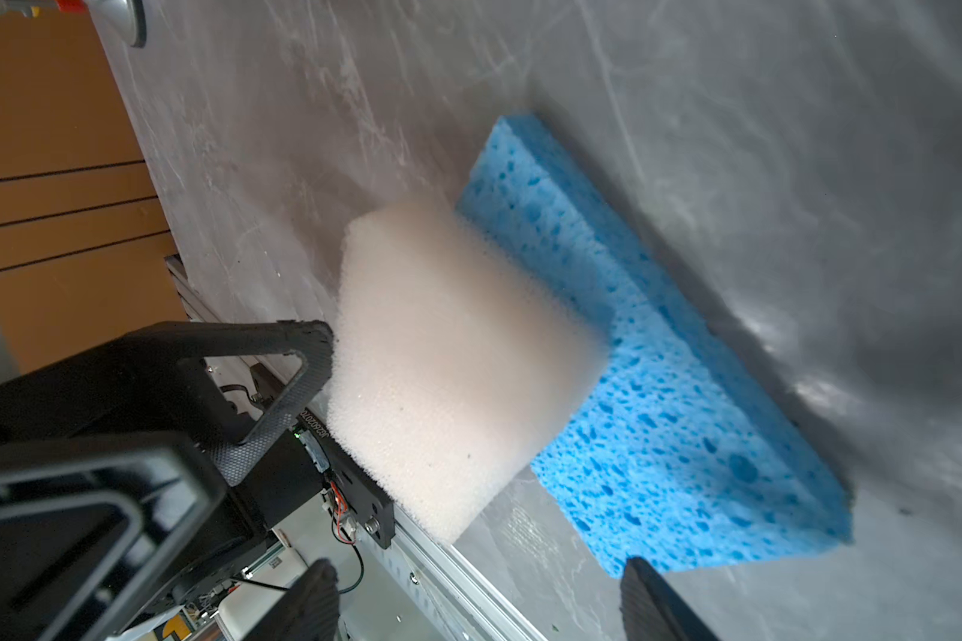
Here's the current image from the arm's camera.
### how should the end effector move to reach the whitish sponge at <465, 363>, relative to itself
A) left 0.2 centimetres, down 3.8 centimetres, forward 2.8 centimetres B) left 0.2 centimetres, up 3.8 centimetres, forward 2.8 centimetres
B) left 0.2 centimetres, up 3.8 centimetres, forward 2.8 centimetres

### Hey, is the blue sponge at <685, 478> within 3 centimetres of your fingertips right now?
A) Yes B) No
B) No

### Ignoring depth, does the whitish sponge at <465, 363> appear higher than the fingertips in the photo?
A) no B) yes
B) yes

